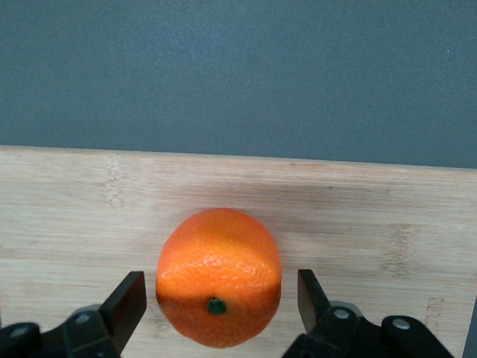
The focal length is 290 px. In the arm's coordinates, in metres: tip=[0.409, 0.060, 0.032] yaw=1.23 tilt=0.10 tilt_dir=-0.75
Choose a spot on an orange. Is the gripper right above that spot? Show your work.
Orange: pixel (219, 276)
Spot straight below the gripper: (222, 291)
Offset right in the image ≈ 0.002 m
Offset up in the image ≈ 0.026 m
Image right, in the arm's axes = (cos(yaw), sin(yaw)) = (cos(1.23), sin(1.23)) = (0.334, 0.942)
Image up, in the arm's axes = (-sin(yaw), cos(yaw)) = (-0.942, 0.334)
Move = offset right × image right + offset up × image up = 0.002 × (0.334, 0.942) + 0.026 × (-0.942, 0.334) = (-0.024, 0.011) m
Goal = tip + move = (0.409, 0.060) + (-0.024, 0.011) = (0.385, 0.071) m
Length of the move = √((-0.024)² + 0.011²) = 0.026 m
Lined up (within 0.02 m)? 0.026 ≥ 0.02, so no
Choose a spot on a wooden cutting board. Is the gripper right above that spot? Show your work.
Wooden cutting board: pixel (384, 234)
Spot straight below the gripper: (222, 291)
Offset right in the image ≈ 0.101 m
Offset up in the image ≈ 0.024 m
Image right, in the arm's axes = (cos(yaw), sin(yaw)) = (cos(1.23), sin(1.23)) = (0.334, 0.942)
Image up, in the arm's axes = (-sin(yaw), cos(yaw)) = (-0.942, 0.334)
Move = offset right × image right + offset up × image up = 0.101 × (0.334, 0.942) + 0.024 × (-0.942, 0.334) = (0.011, 0.103) m
Goal = tip + move = (0.409, 0.060) + (0.011, 0.103) = (0.420, 0.163) m
Length of the move = √(0.011² + 0.103²) = 0.104 m
Lined up (within 0.02 m)? 0.104 ≥ 0.02, so no
